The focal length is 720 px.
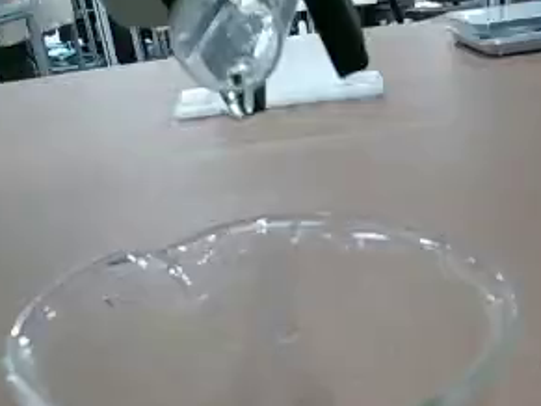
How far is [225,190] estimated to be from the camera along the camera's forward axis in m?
0.524

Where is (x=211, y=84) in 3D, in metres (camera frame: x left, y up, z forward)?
(0.018, 0.036, 0.233)

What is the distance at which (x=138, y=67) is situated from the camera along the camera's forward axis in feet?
4.207

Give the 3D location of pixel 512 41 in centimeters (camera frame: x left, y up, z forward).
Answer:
(-29.7, 19.6, 87.8)

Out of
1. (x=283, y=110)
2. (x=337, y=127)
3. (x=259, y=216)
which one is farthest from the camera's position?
(x=283, y=110)

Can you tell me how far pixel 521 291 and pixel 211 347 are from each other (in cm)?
18.1

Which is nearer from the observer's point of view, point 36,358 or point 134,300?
point 36,358

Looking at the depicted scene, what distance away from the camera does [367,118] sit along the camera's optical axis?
679 mm

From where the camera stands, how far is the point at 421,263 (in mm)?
155

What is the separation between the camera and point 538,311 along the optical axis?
0.950ft

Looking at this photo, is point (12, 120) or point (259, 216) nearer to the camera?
point (259, 216)

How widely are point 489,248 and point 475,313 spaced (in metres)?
0.231

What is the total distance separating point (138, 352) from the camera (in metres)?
0.167

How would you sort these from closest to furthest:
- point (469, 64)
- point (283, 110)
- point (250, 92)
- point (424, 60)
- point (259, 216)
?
1. point (250, 92)
2. point (259, 216)
3. point (283, 110)
4. point (469, 64)
5. point (424, 60)

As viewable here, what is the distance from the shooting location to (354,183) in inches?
19.46

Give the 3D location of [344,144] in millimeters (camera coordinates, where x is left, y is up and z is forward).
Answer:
(-63, 48, 602)

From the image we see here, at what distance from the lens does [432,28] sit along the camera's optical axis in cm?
123.9

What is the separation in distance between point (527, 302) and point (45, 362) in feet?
0.722

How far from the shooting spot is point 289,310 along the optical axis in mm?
179

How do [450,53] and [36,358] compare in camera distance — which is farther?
[450,53]

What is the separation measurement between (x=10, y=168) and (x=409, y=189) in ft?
1.316

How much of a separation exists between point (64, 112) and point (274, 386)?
32.48 inches
